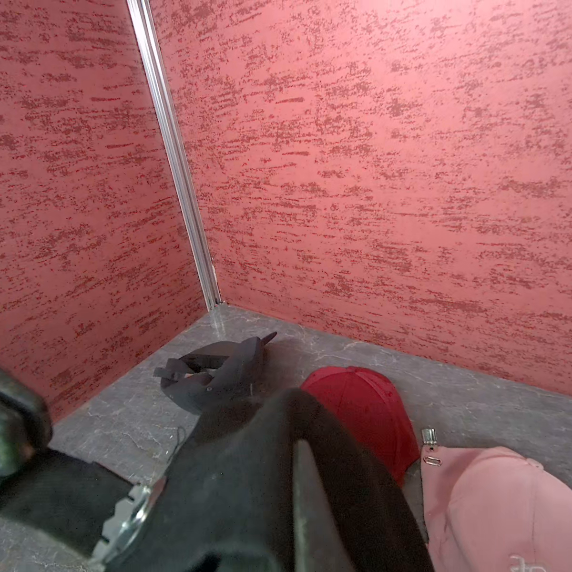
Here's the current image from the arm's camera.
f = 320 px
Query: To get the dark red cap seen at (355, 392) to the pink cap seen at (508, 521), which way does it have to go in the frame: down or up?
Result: down
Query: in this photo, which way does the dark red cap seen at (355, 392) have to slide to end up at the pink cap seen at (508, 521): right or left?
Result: right
